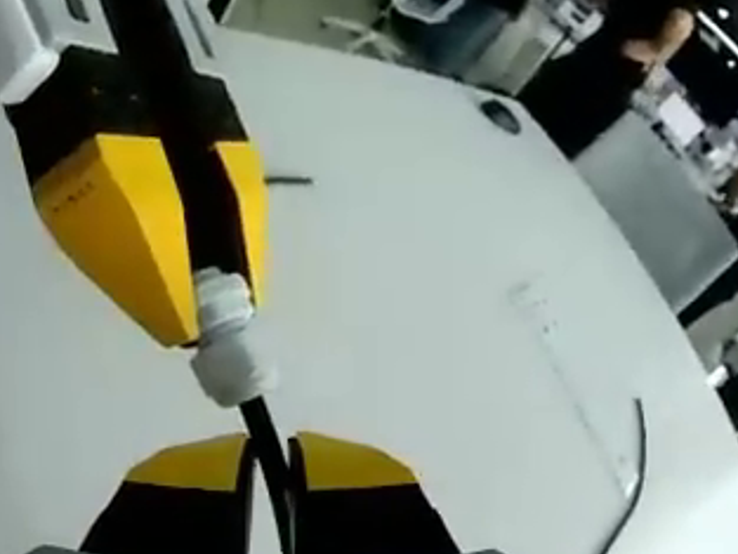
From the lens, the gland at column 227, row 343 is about 10.8 centimetres away.
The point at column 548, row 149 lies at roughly 106.0 centimetres from the camera.
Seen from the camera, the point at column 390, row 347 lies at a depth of 41.6 centimetres.
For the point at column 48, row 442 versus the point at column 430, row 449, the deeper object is the point at column 430, row 449.
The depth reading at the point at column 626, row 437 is 56.7 centimetres.
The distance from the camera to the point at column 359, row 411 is 36.0 centimetres.
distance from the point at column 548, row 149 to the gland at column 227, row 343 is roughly 109.0 centimetres
